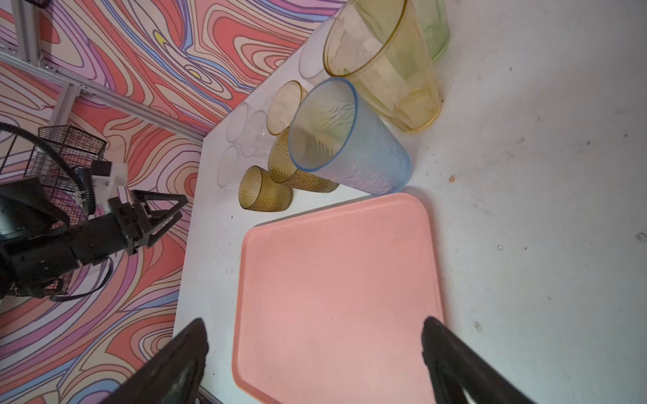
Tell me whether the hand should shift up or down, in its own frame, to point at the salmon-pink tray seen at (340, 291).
down
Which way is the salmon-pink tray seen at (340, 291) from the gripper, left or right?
right
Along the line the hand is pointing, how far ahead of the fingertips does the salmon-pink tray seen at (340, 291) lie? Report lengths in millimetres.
169 mm
